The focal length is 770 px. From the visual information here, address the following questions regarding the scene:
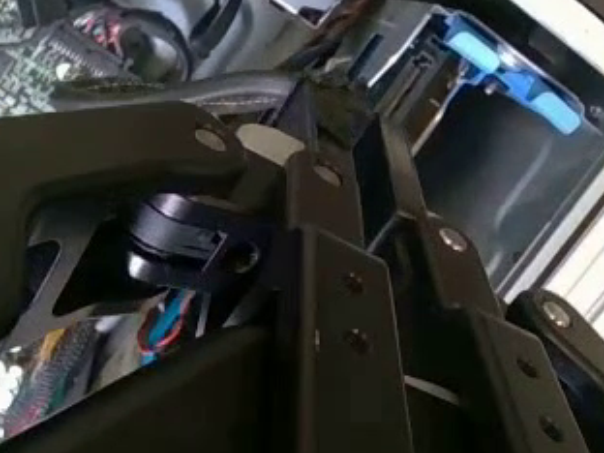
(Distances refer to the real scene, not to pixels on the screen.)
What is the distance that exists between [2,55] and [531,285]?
0.780 feet

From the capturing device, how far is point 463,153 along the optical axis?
30.8cm

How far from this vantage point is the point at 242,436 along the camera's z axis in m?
0.076

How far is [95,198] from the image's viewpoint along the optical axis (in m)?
0.092

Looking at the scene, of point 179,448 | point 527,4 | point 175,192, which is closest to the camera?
point 179,448

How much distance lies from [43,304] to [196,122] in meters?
0.034

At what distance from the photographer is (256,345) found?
0.087 metres

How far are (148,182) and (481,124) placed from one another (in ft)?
0.764

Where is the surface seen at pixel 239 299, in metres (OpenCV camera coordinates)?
(-0.009, 0.010, 0.108)

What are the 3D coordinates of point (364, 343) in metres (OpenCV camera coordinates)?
(0.007, 0.013, 0.084)

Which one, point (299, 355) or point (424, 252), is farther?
point (424, 252)

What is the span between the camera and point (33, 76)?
1.086ft

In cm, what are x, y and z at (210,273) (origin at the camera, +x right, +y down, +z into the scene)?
(-1.3, 0.7, 10.8)

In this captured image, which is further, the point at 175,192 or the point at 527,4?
the point at 527,4

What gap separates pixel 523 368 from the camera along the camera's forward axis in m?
0.095

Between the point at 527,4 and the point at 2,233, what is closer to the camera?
the point at 2,233

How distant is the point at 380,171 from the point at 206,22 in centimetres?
21.7

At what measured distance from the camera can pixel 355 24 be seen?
0.269m

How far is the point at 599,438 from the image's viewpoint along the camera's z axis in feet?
0.344

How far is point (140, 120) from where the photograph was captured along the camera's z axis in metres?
0.104

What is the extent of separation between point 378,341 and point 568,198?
6.41 inches

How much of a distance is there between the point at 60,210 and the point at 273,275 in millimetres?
26

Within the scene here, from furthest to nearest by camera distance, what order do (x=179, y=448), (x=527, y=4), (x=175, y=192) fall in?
1. (x=527, y=4)
2. (x=175, y=192)
3. (x=179, y=448)
